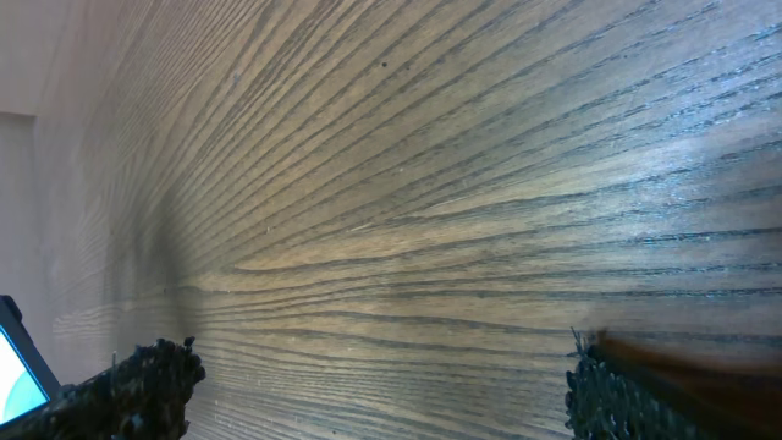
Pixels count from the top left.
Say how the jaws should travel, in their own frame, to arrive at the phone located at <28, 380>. left by 190mm / down by 93mm / forward by 80mm
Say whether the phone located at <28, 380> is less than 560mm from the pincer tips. yes
